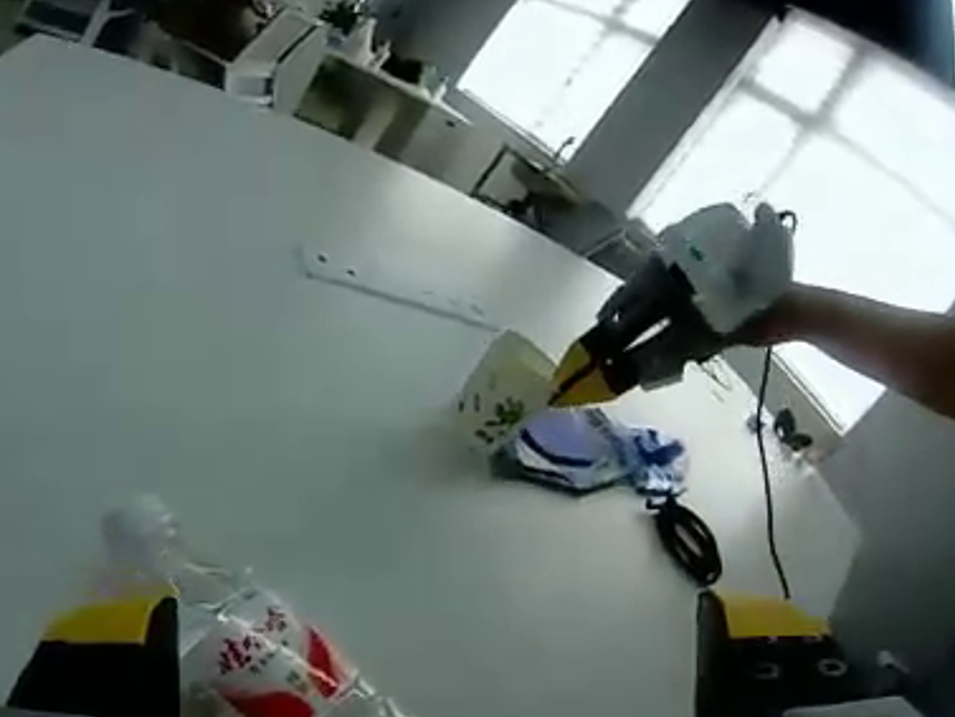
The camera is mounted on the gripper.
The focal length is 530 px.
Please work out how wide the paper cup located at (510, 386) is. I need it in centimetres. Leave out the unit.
5.1
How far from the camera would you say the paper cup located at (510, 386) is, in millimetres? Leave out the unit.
381
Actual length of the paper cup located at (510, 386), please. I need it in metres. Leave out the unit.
0.086
